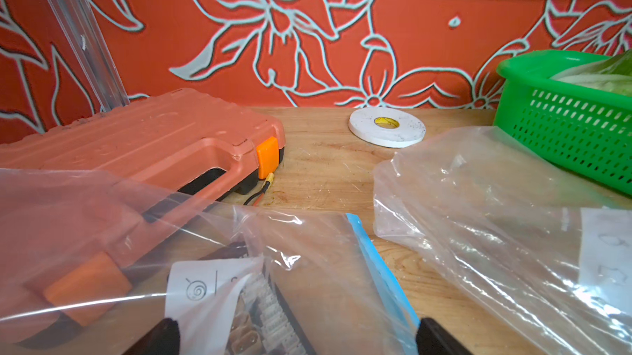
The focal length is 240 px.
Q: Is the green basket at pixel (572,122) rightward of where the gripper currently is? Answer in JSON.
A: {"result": true}
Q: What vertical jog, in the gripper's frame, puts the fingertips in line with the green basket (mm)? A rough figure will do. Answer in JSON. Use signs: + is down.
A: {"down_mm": -33}
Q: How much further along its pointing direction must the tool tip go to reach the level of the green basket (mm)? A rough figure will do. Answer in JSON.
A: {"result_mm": 236}
